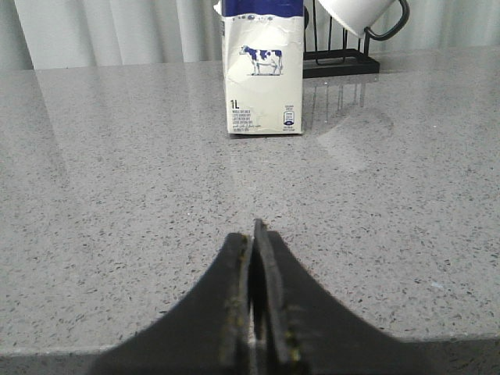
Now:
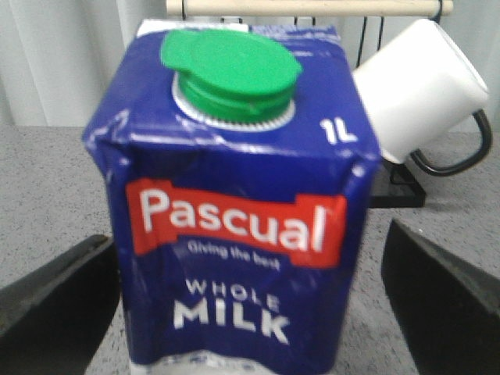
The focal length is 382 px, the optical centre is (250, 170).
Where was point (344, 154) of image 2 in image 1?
out of view
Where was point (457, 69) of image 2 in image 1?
out of view
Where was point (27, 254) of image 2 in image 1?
[136, 100]
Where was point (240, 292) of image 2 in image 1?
out of view
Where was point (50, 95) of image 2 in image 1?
[125, 42]
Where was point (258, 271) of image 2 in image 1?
out of view
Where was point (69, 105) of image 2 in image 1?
[137, 49]
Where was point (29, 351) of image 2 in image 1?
on the gripper
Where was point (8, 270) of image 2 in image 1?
[127, 104]
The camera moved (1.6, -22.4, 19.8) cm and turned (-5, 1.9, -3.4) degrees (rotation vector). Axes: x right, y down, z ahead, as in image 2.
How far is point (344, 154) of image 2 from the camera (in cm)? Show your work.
Match in image 1: out of view, so can't triangulate
Depth ≈ 9.1 cm
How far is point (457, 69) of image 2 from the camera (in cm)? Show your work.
Match in image 1: out of view, so can't triangulate
Depth ≈ 27.1 cm
